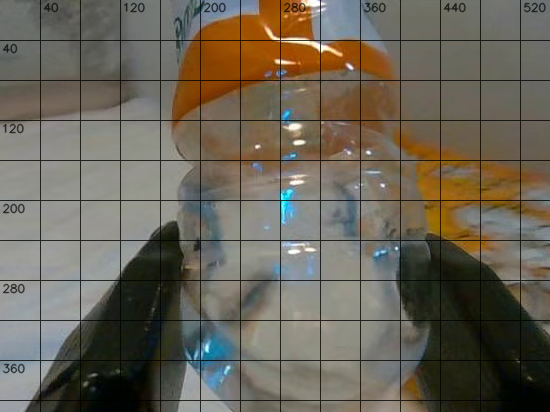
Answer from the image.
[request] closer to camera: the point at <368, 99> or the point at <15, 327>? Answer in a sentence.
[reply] Between the point at <368, 99> and the point at <15, 327>, the one closer to the camera is the point at <368, 99>.
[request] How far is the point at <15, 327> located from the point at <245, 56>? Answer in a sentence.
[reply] The point at <15, 327> and the point at <245, 56> sit about 0.362 metres from each other.
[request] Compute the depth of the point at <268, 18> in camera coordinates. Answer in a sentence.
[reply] The point at <268, 18> appears at a camera distance of 0.076 metres.
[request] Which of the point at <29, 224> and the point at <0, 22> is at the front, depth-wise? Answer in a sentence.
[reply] Measured from the camera, the closer of the point at <29, 224> and the point at <0, 22> is the point at <29, 224>.
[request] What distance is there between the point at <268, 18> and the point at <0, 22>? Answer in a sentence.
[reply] A string stretched from the point at <268, 18> to the point at <0, 22> would measure 1.078 metres.
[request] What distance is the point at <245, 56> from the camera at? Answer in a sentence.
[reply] Seen from the camera, the point at <245, 56> lies at a depth of 0.076 metres.
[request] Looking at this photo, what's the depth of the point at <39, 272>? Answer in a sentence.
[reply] The depth of the point at <39, 272> is 0.425 metres.
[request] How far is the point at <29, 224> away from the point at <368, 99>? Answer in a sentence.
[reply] The segment joining the point at <29, 224> and the point at <368, 99> has a length of 0.535 metres.
